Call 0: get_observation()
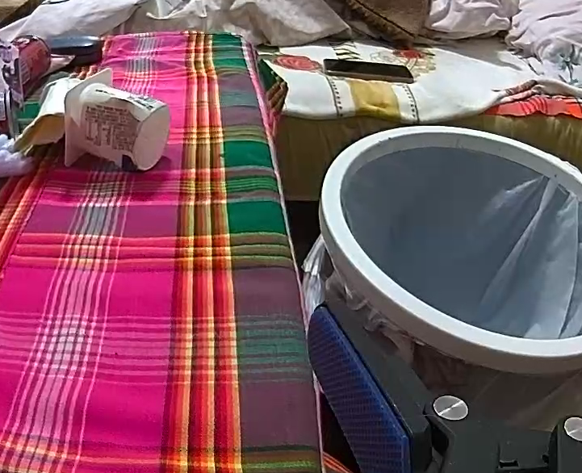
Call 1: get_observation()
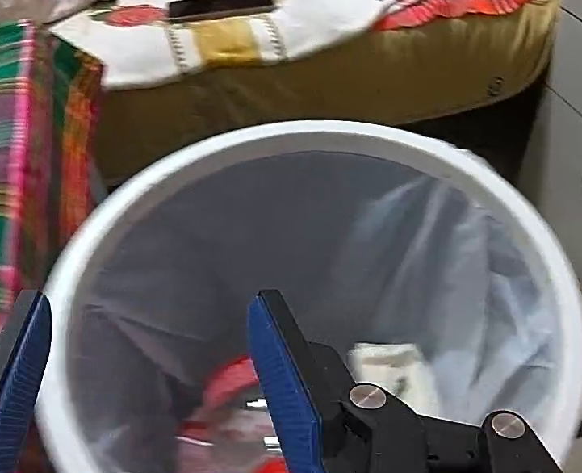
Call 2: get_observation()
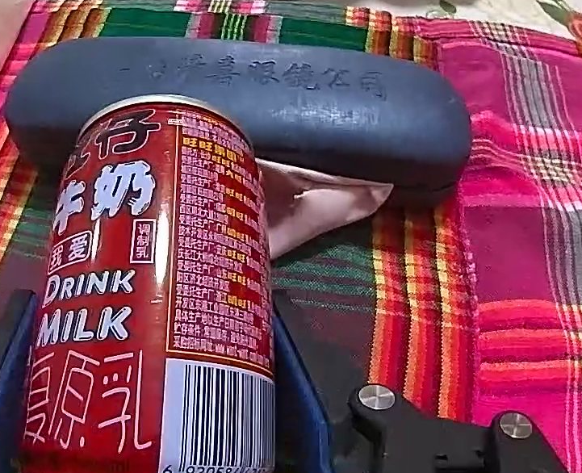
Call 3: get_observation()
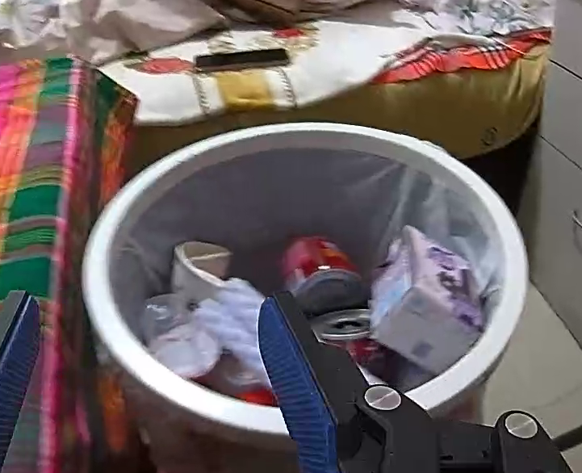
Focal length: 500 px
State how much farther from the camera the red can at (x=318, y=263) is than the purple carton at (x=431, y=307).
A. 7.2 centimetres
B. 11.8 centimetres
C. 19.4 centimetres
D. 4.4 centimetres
A. 7.2 centimetres
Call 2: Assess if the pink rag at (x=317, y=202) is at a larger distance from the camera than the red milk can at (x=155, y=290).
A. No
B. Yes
B. Yes
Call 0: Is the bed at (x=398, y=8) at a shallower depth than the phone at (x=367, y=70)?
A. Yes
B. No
B. No
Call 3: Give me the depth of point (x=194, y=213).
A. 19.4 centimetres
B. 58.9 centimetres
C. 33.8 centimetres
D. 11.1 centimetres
C. 33.8 centimetres
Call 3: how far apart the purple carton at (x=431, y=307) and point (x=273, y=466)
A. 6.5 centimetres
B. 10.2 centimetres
B. 10.2 centimetres
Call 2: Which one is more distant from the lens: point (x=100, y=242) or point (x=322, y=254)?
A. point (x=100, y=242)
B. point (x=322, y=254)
B. point (x=322, y=254)
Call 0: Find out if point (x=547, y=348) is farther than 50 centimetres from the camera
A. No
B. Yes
A. No
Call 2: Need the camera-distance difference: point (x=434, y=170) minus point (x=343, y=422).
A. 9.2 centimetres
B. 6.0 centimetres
B. 6.0 centimetres
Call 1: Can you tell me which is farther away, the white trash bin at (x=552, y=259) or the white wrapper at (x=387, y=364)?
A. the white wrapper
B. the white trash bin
A. the white wrapper
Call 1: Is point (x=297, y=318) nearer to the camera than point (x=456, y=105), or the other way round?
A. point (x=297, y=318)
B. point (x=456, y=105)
A. point (x=297, y=318)
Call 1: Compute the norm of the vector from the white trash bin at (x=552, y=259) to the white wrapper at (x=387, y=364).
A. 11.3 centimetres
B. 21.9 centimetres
A. 11.3 centimetres
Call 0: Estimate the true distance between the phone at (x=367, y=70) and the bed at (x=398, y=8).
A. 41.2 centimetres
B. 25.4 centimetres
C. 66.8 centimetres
B. 25.4 centimetres
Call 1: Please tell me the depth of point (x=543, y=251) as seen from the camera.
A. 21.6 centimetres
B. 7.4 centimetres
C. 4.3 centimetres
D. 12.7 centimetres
A. 21.6 centimetres
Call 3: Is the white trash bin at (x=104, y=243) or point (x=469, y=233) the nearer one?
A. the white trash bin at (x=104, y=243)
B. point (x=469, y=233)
A. the white trash bin at (x=104, y=243)
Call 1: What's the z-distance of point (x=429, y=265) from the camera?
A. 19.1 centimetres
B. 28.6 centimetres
B. 28.6 centimetres
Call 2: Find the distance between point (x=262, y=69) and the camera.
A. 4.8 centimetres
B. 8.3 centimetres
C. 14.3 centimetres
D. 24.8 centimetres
C. 14.3 centimetres
